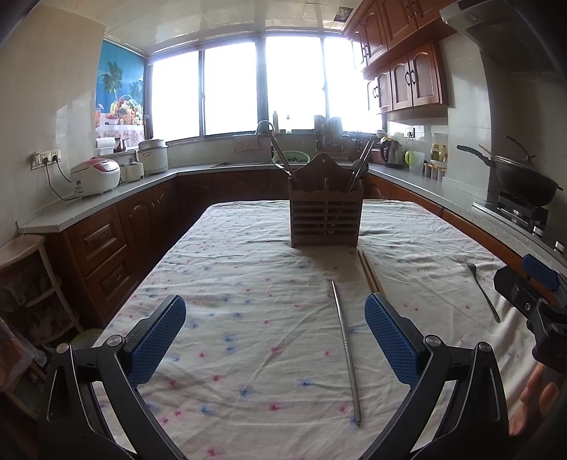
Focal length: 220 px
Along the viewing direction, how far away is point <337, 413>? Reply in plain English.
Roughly 0.14 m from the viewpoint.
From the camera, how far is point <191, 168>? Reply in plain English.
It's 1.68 m away.
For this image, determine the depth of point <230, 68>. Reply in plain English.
Around 1.84 m.
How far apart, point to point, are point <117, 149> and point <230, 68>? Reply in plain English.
About 1.43 m, straight-line.
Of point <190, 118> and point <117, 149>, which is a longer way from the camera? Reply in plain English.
Point <190, 118> is the farther one.
